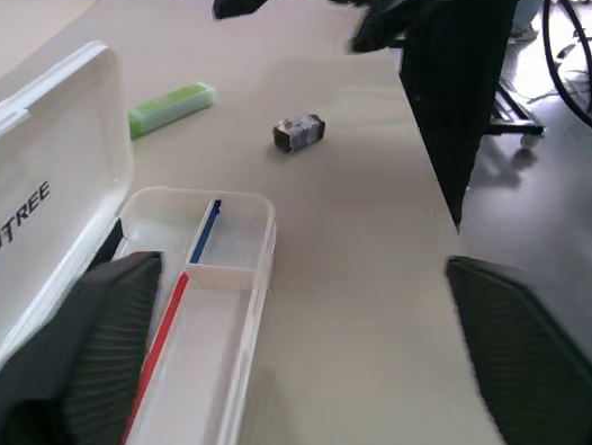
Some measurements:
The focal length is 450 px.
how far away is point (64, 103) from the camera in this shot -> About 0.186 metres
how far away is point (185, 390) from the camera in this shot -> About 0.181 metres
how far away is point (163, 402) from the camera in this shot -> About 0.177 metres
how far away is point (420, 203) from the camera in this shot -> About 0.291 metres
how far away is point (161, 380) from the camera in this shot -> About 0.184 metres
how far away is point (274, 330) from the camera in this shot -> About 0.212 metres
